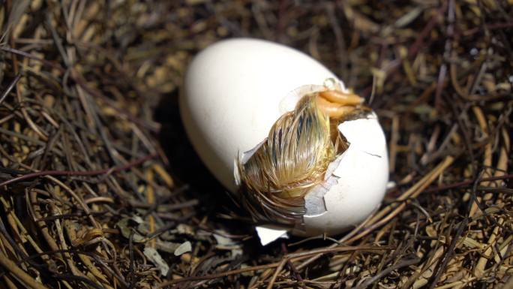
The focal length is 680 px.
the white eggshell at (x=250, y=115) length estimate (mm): 59
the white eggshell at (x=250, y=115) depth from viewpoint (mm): 169
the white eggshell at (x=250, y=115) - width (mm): 39
